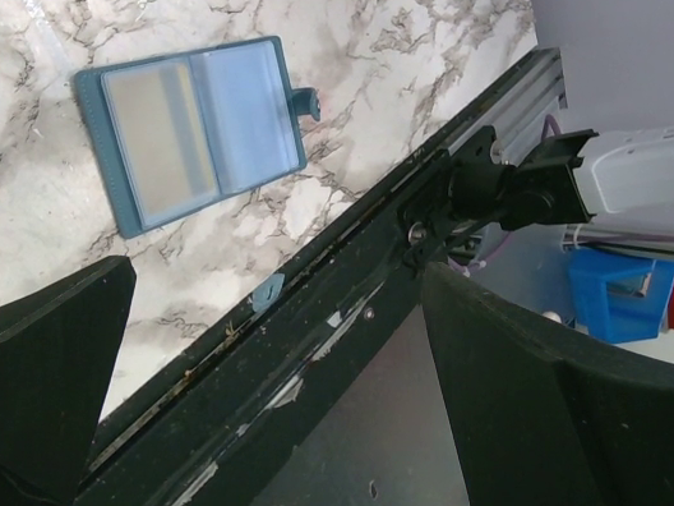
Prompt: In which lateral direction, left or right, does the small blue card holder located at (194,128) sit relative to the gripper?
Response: Left

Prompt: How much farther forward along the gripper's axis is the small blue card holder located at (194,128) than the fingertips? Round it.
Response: 17 cm

